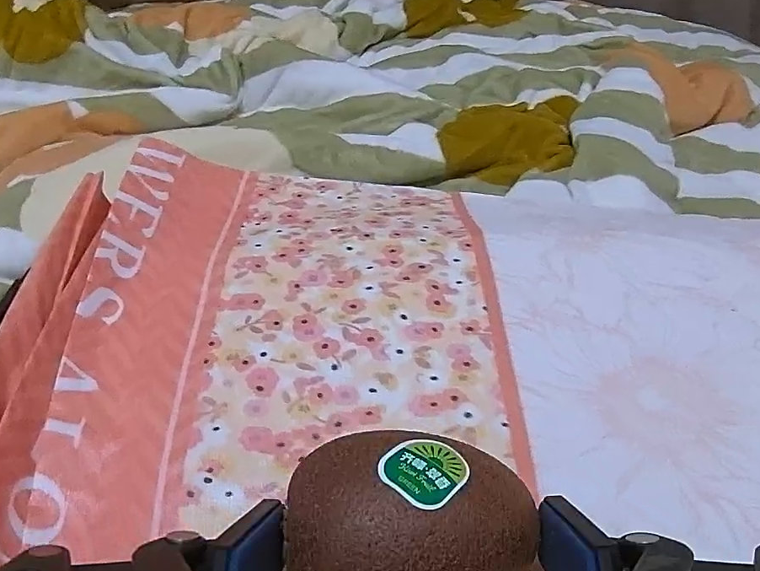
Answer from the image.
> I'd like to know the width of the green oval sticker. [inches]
0.7
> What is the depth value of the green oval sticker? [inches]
5.4
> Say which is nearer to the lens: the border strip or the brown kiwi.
brown kiwi
